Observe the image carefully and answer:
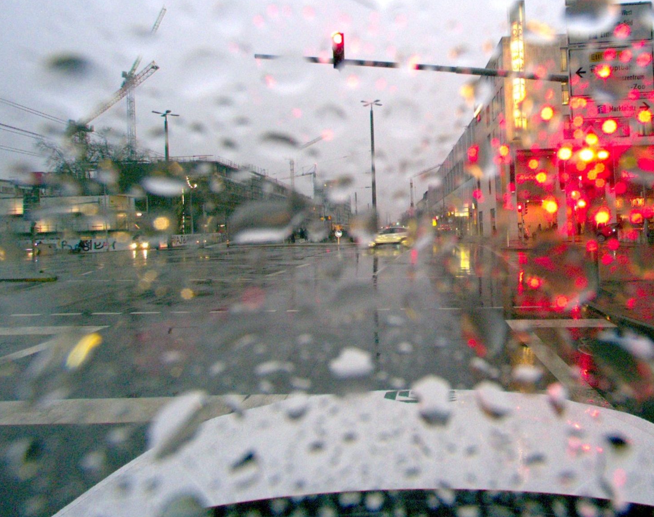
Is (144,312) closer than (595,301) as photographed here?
No

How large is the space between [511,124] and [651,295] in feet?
16.9

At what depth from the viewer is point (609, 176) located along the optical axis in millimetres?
39121

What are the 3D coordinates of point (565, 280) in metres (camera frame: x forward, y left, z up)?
(10.44, -6.28, -0.60)

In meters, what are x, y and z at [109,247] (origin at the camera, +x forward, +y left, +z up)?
(72.40, 30.99, 1.91)

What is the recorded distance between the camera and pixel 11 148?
12.5m

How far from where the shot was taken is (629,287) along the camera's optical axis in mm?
8840

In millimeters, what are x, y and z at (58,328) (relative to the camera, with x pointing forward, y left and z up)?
(7811, 3996, -1024)

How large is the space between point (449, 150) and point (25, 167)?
48.1 metres

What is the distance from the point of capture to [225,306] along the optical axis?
8.71 meters

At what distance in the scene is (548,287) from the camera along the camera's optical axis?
10.0m

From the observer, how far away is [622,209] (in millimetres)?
44389

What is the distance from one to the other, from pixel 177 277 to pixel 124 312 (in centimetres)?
551

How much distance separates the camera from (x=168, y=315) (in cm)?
848

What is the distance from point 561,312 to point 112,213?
7582cm

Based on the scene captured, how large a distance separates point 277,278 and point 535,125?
8.44 metres

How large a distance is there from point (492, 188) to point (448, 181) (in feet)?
21.4

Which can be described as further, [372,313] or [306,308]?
[306,308]

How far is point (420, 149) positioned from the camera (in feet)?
177

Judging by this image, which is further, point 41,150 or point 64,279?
point 64,279

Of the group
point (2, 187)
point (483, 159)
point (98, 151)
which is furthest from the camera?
point (98, 151)

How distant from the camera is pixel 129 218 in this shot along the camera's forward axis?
259ft

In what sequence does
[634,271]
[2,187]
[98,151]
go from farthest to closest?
1. [98,151]
2. [2,187]
3. [634,271]
